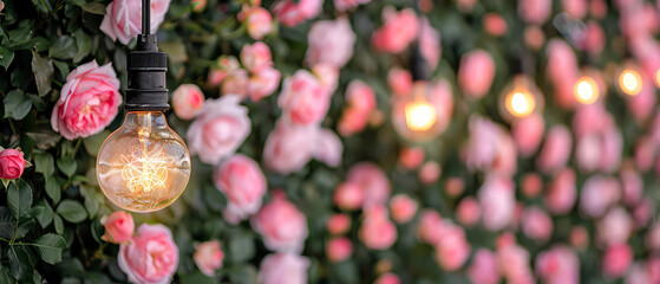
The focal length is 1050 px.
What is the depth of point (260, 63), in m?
1.198
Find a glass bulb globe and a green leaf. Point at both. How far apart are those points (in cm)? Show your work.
Glass bulb globe: pixel (143, 163), depth ~ 96.9 cm
Green leaf: pixel (43, 72), depth ~ 102.1 cm
Gap in the image plane ~ 13.7 cm
Depth gap = 102.1 - 96.9 = 5.2 cm
Straight-line distance = sqrt(gap in the image plane**2 + depth gap**2) = sqrt(13.7**2 + 5.2**2) = 14.7 cm
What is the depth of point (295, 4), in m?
1.247
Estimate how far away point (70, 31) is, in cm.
105.3
